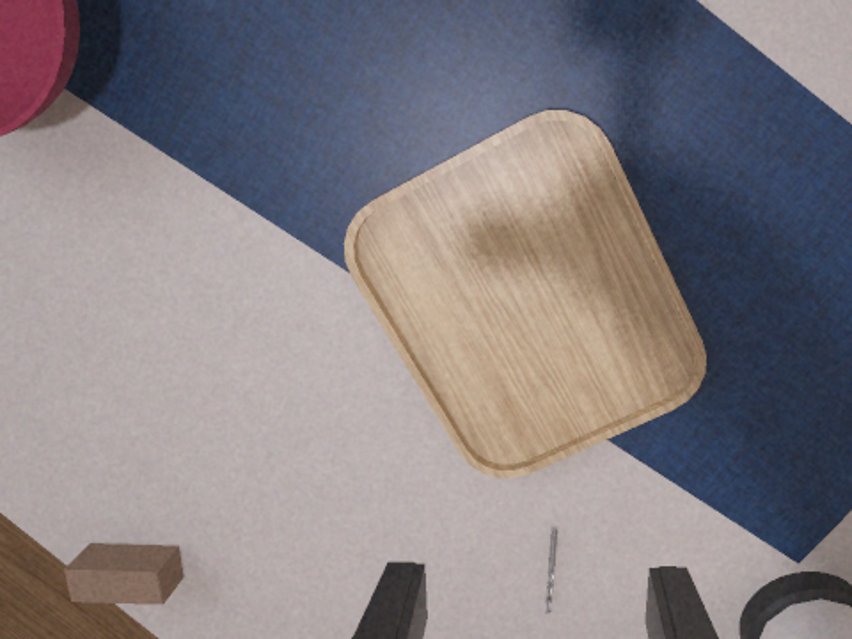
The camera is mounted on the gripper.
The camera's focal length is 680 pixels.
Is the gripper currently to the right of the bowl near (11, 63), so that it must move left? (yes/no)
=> yes
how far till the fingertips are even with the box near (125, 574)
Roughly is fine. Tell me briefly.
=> Approx. 245 millimeters.
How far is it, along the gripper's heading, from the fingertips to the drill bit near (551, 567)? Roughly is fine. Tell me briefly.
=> 270 millimeters forward.
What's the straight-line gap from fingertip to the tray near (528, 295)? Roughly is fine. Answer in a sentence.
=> The fingertips are 273 millimeters from the tray near (528, 295).
